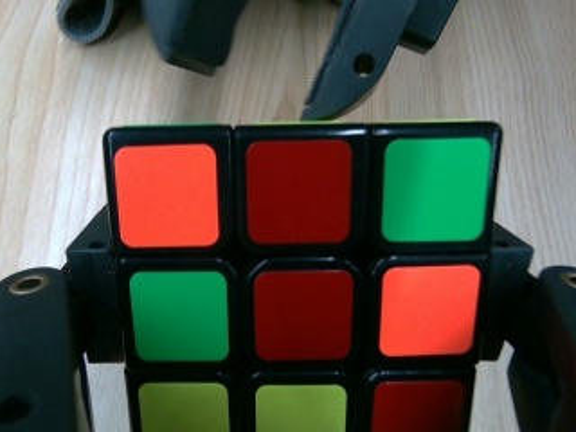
Depth estimate for point (x=513, y=107), please. Answer: 15.2 centimeters.
What's the depth to point (x=380, y=384)? Answer: 5.7 centimeters.
Point (x=544, y=96) is how far from the camera? Answer: 15.4 centimeters.
Estimate the camera's range to point (x=33, y=101). Answer: 15.5 centimeters.
Estimate depth: point (x=98, y=63). Answer: 16.3 centimeters.
Give the depth of point (x=24, y=107) relative to the camera. Answer: 15.4 centimeters.
Looking at this photo, what's the depth of point (x=549, y=184)? Answer: 13.9 centimeters.
